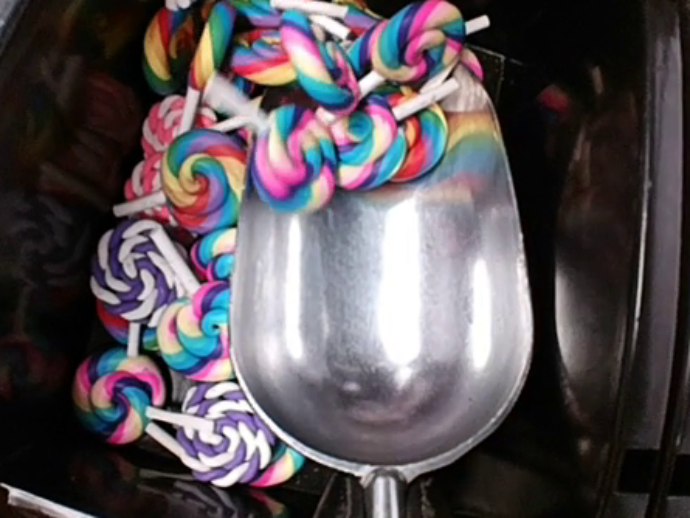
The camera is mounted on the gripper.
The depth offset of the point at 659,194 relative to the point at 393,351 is -24 mm.
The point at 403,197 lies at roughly 108 mm from the camera.
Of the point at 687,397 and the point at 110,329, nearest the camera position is the point at 687,397.
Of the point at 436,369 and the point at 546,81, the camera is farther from the point at 546,81.
